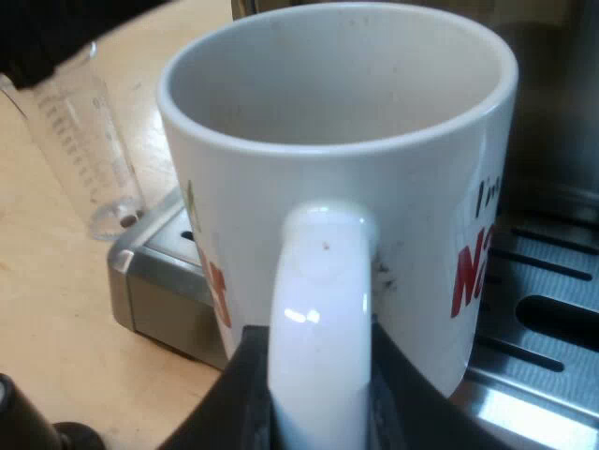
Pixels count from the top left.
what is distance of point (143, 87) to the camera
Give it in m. 0.522 m
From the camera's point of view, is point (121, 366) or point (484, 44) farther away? Point (121, 366)
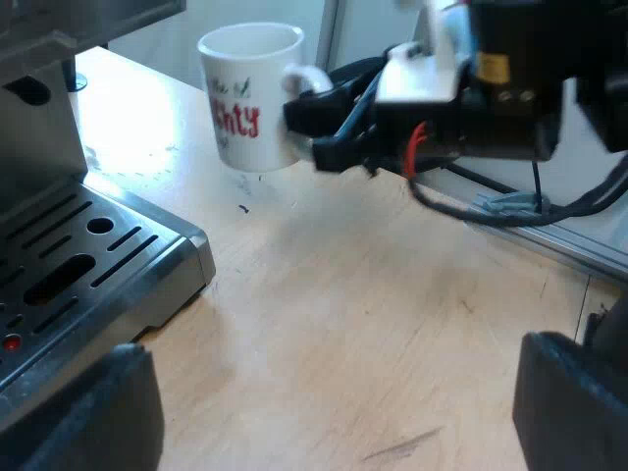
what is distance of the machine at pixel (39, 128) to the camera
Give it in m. 0.431 m
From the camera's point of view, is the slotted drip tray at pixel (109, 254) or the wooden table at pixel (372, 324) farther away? The wooden table
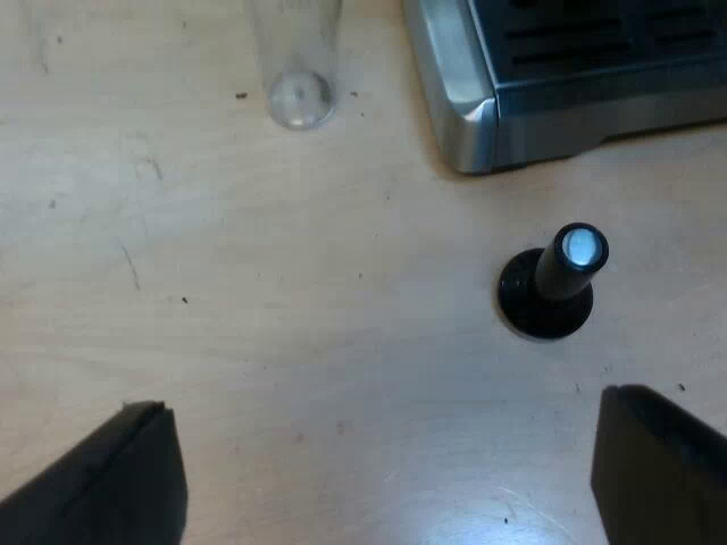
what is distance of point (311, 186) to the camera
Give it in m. 0.388 m
